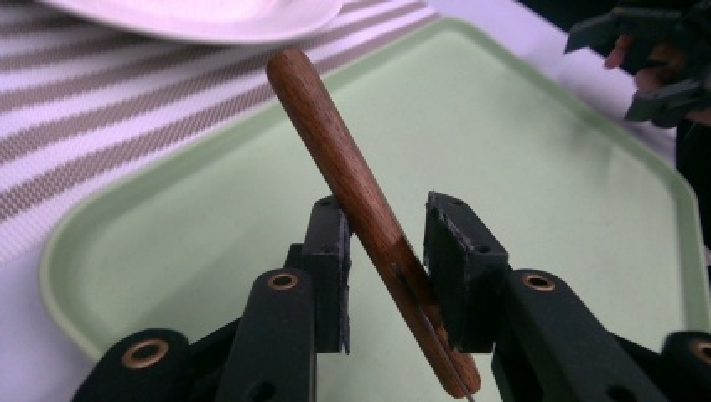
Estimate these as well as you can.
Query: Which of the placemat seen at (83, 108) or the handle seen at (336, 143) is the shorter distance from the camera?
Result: handle
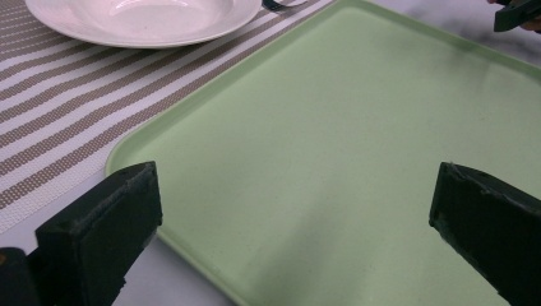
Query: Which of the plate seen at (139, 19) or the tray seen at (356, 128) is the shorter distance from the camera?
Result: tray
